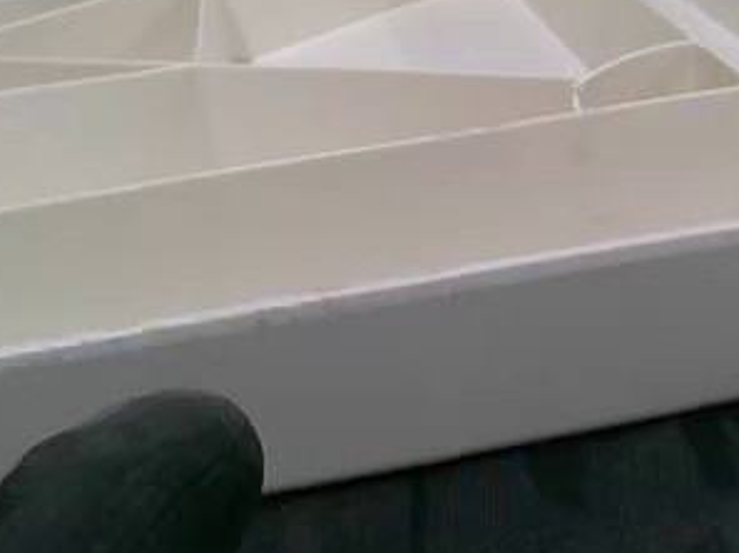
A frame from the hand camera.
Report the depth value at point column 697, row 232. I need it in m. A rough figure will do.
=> 0.14
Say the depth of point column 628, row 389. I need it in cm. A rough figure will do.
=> 15
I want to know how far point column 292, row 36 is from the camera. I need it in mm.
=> 334
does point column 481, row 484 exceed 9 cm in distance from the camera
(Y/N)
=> Y
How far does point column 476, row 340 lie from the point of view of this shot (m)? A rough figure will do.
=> 0.14
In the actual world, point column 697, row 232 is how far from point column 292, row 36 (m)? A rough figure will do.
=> 0.22
